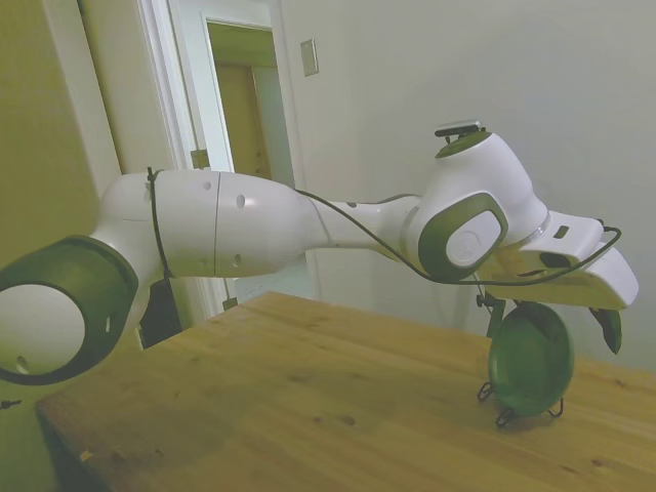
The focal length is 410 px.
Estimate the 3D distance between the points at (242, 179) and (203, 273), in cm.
9.9
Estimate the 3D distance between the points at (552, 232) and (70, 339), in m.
0.492
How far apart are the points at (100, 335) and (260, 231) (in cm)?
15.5
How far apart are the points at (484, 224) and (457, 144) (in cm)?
10.1
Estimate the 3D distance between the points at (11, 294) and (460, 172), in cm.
42.2
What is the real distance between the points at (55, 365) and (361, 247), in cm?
35.9
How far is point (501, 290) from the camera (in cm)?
59.4
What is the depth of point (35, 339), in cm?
29.2
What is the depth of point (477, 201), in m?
0.438
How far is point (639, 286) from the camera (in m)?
0.454
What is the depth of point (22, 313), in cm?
28.9
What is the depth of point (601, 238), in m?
0.447
